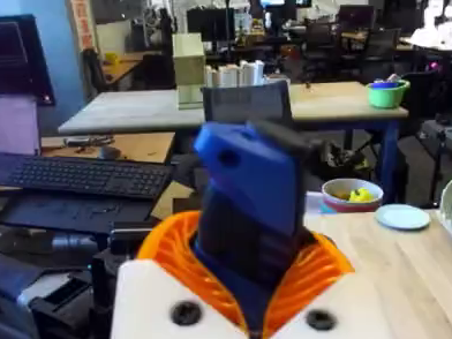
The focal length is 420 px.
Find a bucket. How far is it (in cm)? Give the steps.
Position in the image: (384, 97)
Endpoints: (368, 96), (402, 93)
Size in pixels = sqrt((402 - 368)**2 + (96 - 93)**2) = 34 px
Physical size ~ 18.4 cm
Distance = focal length * physical size / size in pixels = 420 * 18.4 / 34 = 227.3 cm
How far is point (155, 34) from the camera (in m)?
4.818
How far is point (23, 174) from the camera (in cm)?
113.4
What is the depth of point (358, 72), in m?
4.689
